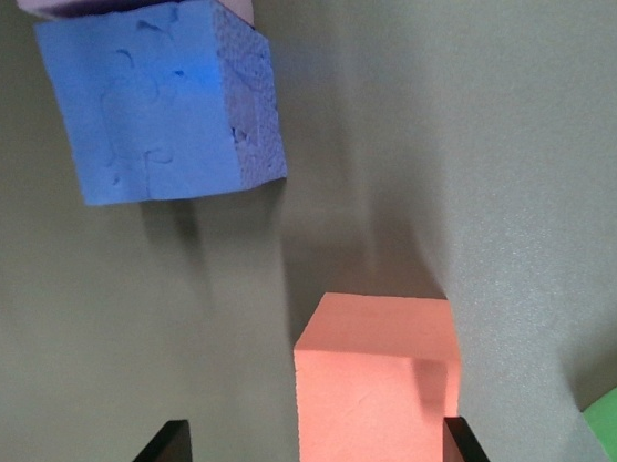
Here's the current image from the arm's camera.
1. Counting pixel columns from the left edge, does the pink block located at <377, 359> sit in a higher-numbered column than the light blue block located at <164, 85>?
yes
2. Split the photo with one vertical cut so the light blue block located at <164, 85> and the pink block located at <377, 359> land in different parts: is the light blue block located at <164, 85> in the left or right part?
left
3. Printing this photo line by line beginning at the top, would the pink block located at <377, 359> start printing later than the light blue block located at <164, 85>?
yes
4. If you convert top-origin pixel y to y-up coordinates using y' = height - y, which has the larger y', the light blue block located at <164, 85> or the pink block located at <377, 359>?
the light blue block
